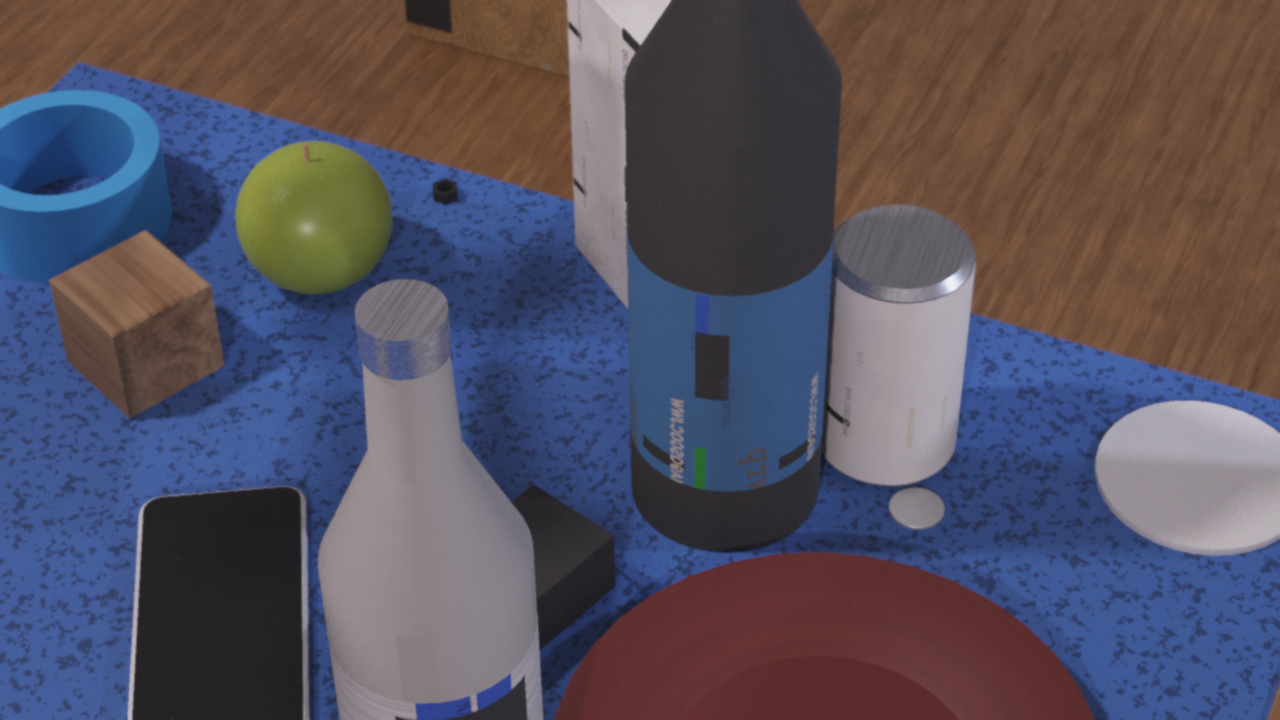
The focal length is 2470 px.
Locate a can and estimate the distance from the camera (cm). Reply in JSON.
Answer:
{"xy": [896, 344], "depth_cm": 108.8}

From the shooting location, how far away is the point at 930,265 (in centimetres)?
108.2

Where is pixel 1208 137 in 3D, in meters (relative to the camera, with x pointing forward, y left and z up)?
(2.675, -0.616, 0.241)

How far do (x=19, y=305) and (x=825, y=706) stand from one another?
476 mm

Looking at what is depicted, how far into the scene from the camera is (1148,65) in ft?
9.098

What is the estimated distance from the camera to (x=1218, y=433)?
1172mm

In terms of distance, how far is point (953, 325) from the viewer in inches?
42.99

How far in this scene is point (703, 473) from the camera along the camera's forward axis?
1.091 m

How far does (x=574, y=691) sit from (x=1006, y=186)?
166.0 centimetres

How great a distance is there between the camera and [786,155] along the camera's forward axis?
975 millimetres

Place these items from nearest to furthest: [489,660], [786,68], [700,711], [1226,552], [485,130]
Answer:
[489,660]
[786,68]
[700,711]
[1226,552]
[485,130]

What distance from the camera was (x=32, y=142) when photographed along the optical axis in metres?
1.305

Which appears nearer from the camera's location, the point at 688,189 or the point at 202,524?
the point at 688,189

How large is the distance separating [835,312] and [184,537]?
1.023 feet

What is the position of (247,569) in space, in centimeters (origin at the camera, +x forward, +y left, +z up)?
(110.7, 17.6, -9.4)

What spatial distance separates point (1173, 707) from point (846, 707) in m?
0.140

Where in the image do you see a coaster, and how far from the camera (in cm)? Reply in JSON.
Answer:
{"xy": [1193, 477], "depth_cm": 115.0}

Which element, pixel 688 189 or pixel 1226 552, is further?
pixel 1226 552

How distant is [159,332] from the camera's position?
117.4 centimetres
